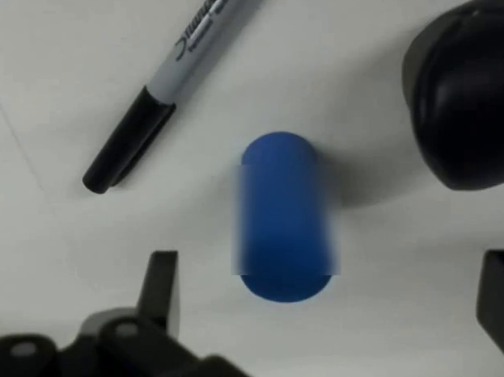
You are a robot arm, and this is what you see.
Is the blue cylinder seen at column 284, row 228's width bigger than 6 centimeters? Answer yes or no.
no
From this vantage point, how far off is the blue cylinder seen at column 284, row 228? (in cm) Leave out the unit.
17.2
